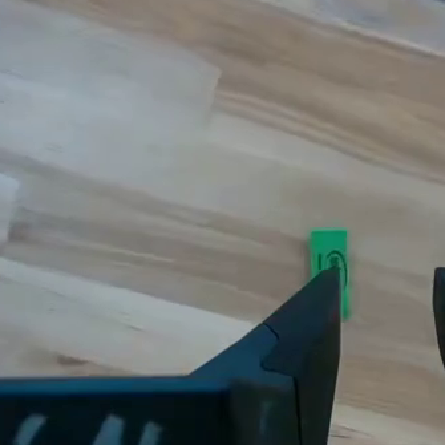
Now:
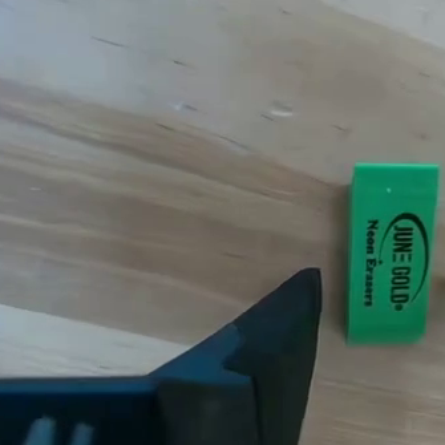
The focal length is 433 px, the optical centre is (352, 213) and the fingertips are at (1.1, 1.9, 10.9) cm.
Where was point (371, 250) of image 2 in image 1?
[319, 267]
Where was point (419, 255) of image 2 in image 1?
[342, 270]
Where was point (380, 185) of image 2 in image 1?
[322, 238]
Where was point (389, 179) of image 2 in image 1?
[326, 236]
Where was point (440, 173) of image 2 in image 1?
[348, 233]
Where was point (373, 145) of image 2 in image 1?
[319, 222]
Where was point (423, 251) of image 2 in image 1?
[344, 268]
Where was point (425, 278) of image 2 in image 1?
[345, 280]
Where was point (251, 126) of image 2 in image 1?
[264, 215]
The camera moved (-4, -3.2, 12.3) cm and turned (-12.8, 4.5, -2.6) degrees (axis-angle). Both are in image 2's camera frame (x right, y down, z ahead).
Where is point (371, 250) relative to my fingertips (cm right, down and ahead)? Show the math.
Match in image 1: (319, 267)
Lens distortion: small
Corrected for the turn = (319, 267) rotated by (12.8, -4.5, 2.6) degrees = (284, 168)
Shift in x = 284 − 371 = -87 px
Pixels from centre = 284 − 352 = -68 px
Depth = (focal length × move right − pixels from centre × move ahead) ÷ shift = (433 × (-4) − (-68) × 12.3) ÷ (-87) = (-1732 − (-836.4)) ÷ (-87) = -895.6 ÷ (-87) = 10.3 cm
Right of the camera = (x − centre x) × depth ÷ focal length = (371 − 352) × 10.3 ÷ 433 = 0.5 cm
Down from the camera = (y − centre y) × depth ÷ focal length = (250 − 213) × 10.3 ÷ 433 = 0.9 cm
From the fingertips = (right, down, depth) − fingertips = (0.5, 0.9, 10.3) − (1.1, 1.9, 10.9) = (-0.6, -1.0, -0.6) cm
Between the fingers? maybe
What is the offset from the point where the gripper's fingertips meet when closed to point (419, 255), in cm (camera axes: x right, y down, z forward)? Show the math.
Match in image 1: (342, 270)
Lens distortion: small
Corrected for the turn = (342, 270) rotated by (12.8, -4.5, 2.6) degrees = (307, 172)
Shift in x = 307 − 419 = -112 px
Pixels from centre = 307 − 352 = -45 px
Depth = (focal length × move right − pixels from centre × move ahead) ÷ shift = (433 × (-4) − (-45) × 12.3) ÷ (-112) = (-1732 − (-553.5)) ÷ (-112) = -1178.5 ÷ (-112) = 10.5 cm
Right of the camera = (x − centre x) × depth ÷ focal length = (419 − 352) × 10.5 ÷ 433 = 1.6 cm
Down from the camera = (y − centre y) × depth ÷ focal length = (255 − 213) × 10.5 ÷ 433 = 1.0 cm
From the fingertips = (right, down, depth) − fingertips = (1.6, 1.0, 10.5) − (1.1, 1.9, 10.9) = (0.5, -0.9, -0.4) cm
Between the fingers? yes
